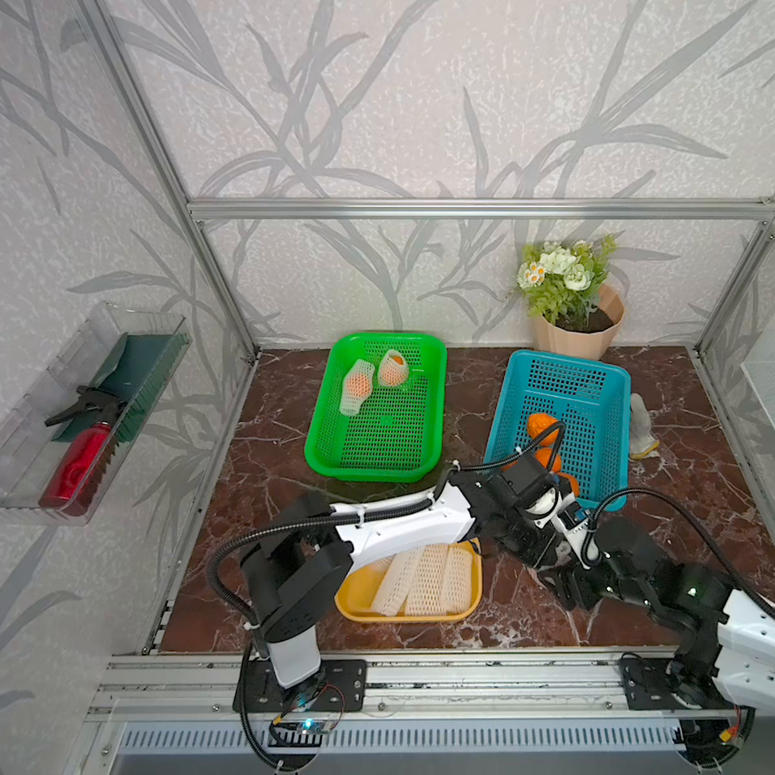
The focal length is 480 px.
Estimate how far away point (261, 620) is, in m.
0.457
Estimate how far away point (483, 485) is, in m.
0.632
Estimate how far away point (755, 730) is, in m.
0.708
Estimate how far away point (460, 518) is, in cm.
57.0
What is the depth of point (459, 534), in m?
0.581
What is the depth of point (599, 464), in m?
1.001
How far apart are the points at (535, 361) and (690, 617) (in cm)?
61.9
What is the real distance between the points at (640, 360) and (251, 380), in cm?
97.6
